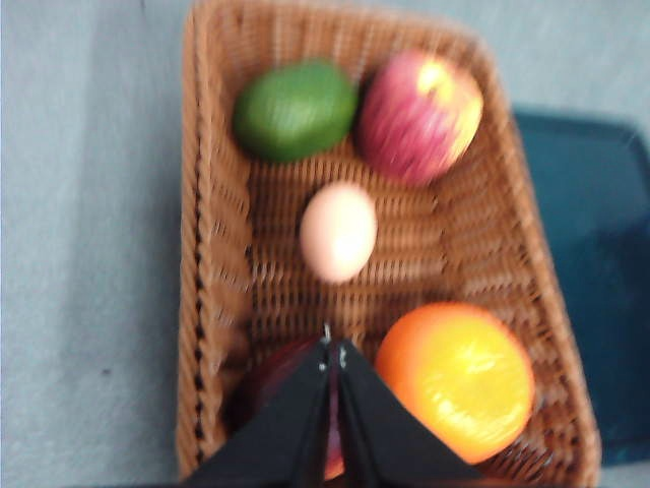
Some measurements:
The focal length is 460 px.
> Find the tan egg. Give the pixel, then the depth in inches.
337,231, 9.8 inches
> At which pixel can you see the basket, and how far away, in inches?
213,254, 8.4 inches
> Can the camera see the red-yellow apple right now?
Yes
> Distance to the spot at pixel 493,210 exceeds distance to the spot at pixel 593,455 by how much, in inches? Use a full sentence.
Along the optical axis, the spot at pixel 493,210 is offset behind the spot at pixel 593,455 by 2.3 inches.
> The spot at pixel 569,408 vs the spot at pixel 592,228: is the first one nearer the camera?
Yes
